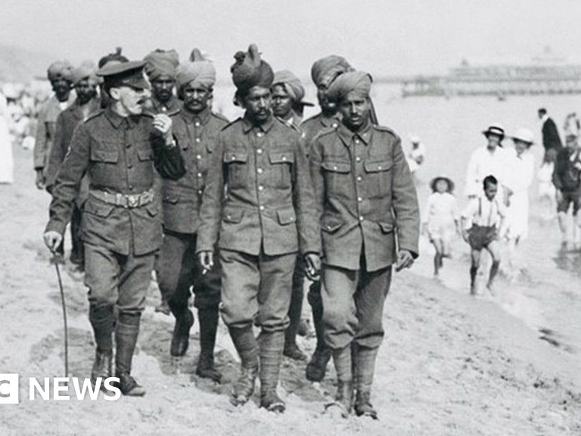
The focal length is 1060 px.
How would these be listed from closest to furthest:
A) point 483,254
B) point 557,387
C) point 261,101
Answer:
point 261,101, point 557,387, point 483,254

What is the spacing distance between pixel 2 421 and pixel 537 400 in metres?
3.72

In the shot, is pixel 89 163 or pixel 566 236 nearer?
pixel 89 163

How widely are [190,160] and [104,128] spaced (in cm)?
73

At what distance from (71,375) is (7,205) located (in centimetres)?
747

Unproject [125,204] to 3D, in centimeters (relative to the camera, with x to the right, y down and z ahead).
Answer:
(-95, -8, 611)

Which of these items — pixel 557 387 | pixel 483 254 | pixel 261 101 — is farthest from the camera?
pixel 483 254

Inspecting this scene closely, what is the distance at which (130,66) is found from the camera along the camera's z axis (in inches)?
236

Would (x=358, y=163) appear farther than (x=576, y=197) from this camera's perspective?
No

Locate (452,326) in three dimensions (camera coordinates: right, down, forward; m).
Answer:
(1.48, 0.99, 9.75)

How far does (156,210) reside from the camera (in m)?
6.30

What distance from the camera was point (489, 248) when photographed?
11422 millimetres

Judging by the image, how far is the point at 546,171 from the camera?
20.5 m

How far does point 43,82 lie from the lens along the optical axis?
2464 inches

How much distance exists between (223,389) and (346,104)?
197cm

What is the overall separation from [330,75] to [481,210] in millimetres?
4536

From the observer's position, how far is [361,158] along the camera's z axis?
6112 millimetres

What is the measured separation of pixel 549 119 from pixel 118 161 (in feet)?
45.2

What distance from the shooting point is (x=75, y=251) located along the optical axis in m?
9.59

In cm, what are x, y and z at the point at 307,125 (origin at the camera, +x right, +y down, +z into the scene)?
(11, -61, 697)

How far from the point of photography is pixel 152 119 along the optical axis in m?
6.22

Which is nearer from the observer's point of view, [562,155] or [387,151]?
[387,151]

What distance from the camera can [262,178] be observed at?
240 inches
